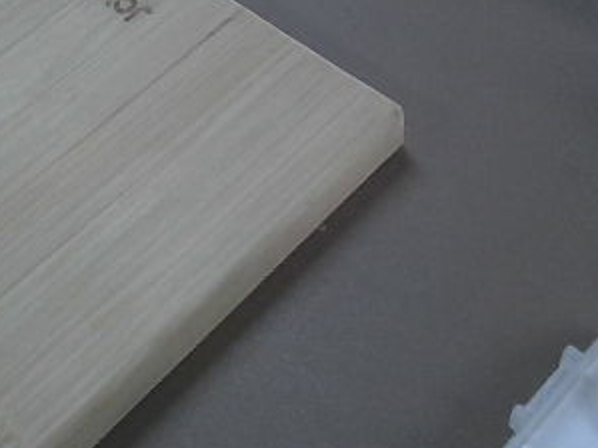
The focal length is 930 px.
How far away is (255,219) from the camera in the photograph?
0.250m

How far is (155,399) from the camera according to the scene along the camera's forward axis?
0.240 metres

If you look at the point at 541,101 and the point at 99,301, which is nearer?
the point at 99,301

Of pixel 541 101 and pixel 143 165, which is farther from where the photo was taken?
pixel 541 101

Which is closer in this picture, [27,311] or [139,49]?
[27,311]

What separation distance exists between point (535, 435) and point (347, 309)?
0.233ft

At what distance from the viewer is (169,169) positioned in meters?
0.260

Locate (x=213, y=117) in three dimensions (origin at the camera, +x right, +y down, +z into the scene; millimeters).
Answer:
(-25, -31, 269)

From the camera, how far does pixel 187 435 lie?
235mm

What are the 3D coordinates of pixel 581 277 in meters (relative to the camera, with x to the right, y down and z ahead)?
(0.077, 0.014, 0.253)

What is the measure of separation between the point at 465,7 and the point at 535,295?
0.363 ft

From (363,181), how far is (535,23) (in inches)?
3.41

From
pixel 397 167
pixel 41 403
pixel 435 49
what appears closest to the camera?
pixel 41 403

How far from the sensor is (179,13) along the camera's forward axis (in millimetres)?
292

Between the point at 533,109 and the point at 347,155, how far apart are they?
66 millimetres

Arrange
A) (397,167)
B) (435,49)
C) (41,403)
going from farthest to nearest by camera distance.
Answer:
(435,49), (397,167), (41,403)

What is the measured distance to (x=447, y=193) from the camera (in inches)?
10.67

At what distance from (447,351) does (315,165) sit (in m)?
0.062

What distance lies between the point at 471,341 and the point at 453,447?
0.030 m

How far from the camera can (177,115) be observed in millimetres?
270

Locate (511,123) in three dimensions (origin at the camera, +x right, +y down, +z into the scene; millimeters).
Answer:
(65, -31, 284)

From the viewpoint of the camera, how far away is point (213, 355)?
0.246 metres

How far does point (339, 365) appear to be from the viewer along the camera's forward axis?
24.3cm
